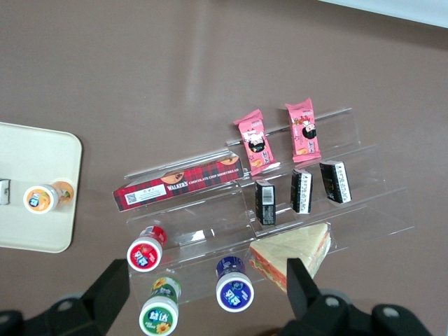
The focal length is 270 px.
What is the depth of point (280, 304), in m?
0.65
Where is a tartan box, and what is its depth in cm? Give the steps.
Pixel: (150, 189)
Edges: (115, 198), (241, 163)
Size in the image = √((241 − 115)² + (198 − 163)²) = 131 px
Real size ≈ 23.8 cm
Distance = focal length × real size / size in the image = 270 × 23.8 / 131 = 49.1 cm
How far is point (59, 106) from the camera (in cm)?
57.4
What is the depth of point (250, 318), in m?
0.65
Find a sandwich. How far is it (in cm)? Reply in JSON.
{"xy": [306, 243], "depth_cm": 43.0}
